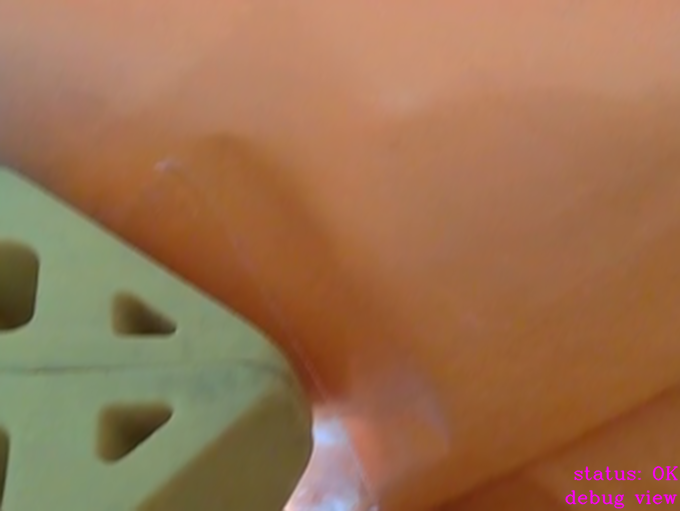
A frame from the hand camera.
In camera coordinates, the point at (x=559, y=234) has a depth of 2.3 inches.
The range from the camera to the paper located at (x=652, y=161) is 2.1 inches.
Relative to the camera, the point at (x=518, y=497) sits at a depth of 3.0 inches.
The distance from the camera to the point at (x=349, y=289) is 2.9 inches.
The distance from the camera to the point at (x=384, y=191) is 2.6 inches.
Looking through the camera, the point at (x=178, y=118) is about 3.0 inches away.
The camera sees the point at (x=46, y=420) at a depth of 2.5 inches.
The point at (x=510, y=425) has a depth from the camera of 2.8 inches.
